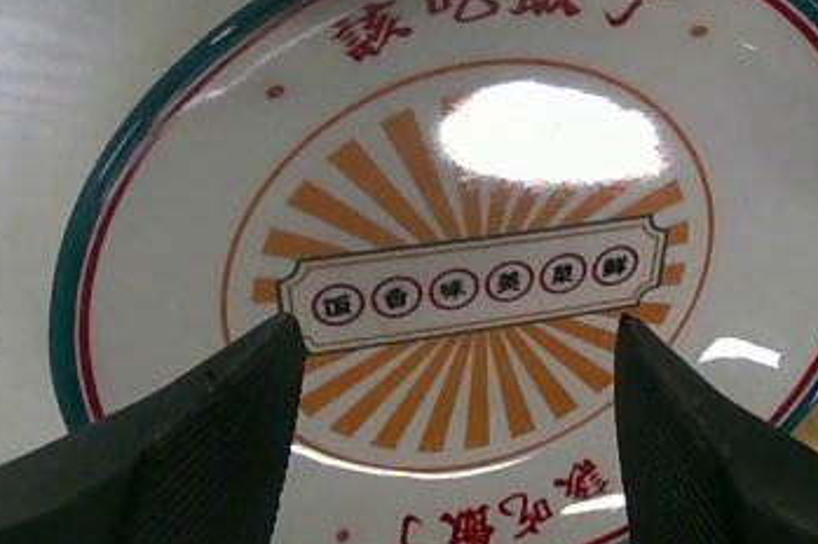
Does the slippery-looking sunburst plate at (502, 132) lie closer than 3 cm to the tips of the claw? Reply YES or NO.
NO
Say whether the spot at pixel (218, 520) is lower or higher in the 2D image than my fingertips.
lower
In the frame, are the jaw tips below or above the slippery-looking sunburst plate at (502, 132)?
below
